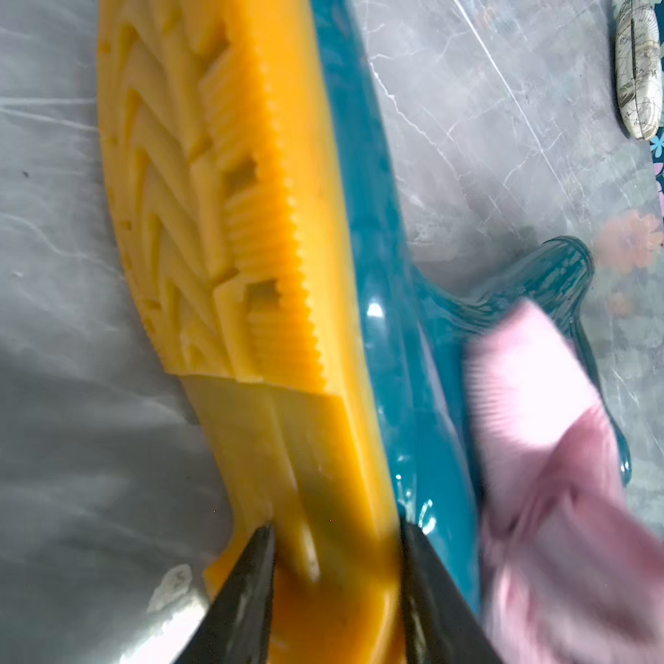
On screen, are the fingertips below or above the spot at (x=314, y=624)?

Above.

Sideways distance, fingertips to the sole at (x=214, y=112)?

2.2 cm left.

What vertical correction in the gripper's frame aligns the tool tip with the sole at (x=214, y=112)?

9.1 cm up.

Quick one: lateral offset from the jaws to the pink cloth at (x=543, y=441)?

7.4 cm right.

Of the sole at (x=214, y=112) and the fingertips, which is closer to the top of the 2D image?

The sole at (x=214, y=112).

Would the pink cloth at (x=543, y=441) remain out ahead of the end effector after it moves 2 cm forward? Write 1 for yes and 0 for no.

1

